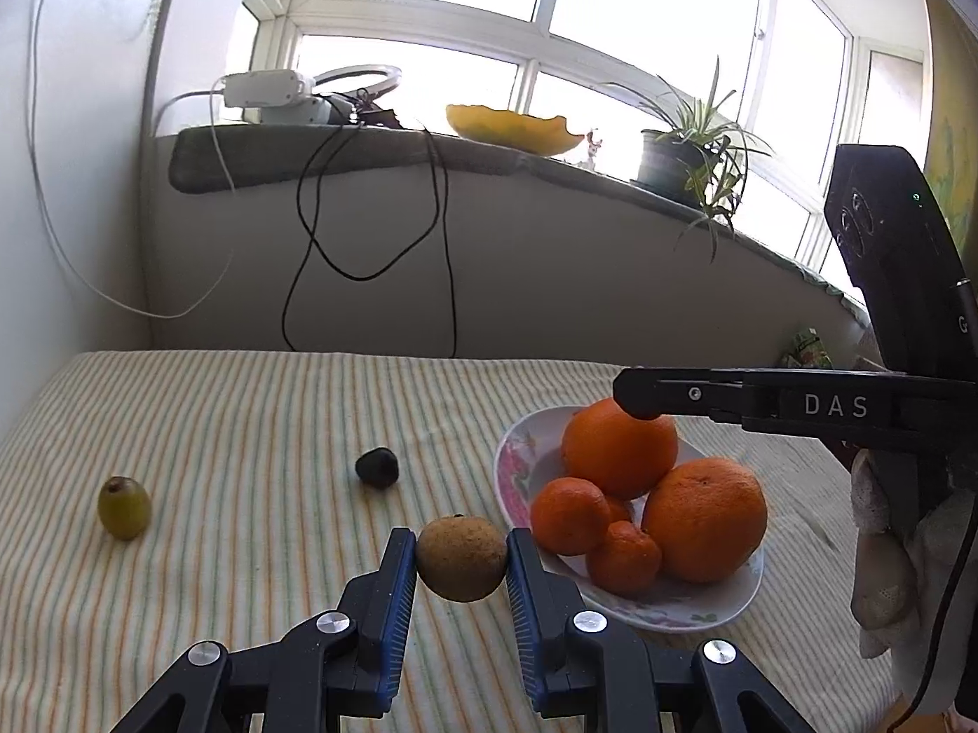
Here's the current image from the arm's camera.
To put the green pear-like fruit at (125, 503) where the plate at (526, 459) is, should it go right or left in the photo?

right

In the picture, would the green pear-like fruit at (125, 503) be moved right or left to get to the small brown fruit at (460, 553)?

right

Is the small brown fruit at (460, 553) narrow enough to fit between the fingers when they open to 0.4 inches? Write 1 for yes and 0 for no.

0

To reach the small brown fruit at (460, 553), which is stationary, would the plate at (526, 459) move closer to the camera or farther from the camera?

closer

